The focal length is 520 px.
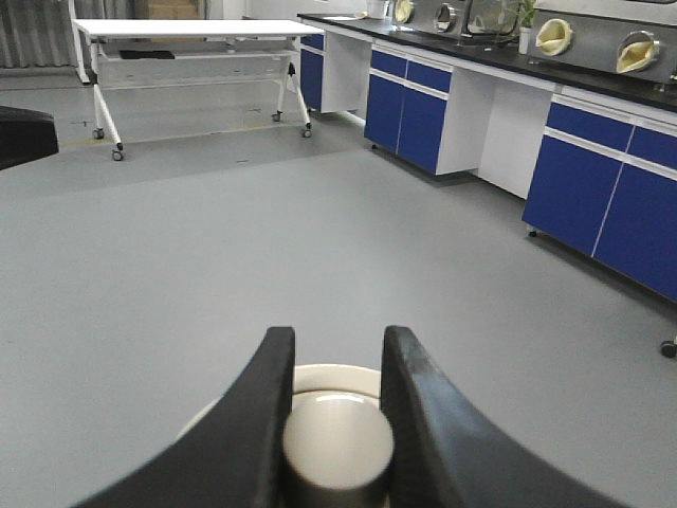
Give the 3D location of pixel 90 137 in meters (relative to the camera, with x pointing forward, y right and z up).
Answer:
(3.465, -1.644, 0.653)

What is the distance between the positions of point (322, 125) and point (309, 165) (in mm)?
910

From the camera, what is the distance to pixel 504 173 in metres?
2.968

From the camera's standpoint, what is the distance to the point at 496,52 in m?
2.698

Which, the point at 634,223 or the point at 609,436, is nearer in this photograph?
the point at 609,436

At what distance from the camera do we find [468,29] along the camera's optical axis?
2.896 m

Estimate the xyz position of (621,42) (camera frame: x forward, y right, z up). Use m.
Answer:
(2.108, 1.131, 0.774)

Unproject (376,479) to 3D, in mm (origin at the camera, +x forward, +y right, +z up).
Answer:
(94, 7, -44)

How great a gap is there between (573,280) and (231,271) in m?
1.411

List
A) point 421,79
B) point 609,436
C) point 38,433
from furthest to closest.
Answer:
point 421,79, point 609,436, point 38,433

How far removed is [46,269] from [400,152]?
2047 mm

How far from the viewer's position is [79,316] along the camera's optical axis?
1.779 meters

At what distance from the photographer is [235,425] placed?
3.03 inches

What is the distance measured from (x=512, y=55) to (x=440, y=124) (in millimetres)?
491

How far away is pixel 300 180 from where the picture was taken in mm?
2991

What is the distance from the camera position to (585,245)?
7.376 feet

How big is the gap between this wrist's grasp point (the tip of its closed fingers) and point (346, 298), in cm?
184.7

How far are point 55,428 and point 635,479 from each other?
4.865 feet

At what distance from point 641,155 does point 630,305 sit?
1.893 ft

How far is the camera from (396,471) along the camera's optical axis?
0.099m

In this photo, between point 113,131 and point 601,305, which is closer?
point 601,305

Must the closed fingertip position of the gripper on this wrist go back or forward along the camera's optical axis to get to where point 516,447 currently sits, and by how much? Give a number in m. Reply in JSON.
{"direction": "back", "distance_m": 0.045}

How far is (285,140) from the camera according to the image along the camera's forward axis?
364.6 cm

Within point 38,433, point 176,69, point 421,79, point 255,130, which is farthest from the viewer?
point 255,130

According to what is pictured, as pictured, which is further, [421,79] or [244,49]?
[244,49]

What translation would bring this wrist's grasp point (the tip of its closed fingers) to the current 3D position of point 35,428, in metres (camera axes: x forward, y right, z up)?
(1.237, -0.788, -0.470)

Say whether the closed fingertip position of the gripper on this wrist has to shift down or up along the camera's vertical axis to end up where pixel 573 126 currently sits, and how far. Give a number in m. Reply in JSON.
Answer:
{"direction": "up", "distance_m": 0.484}
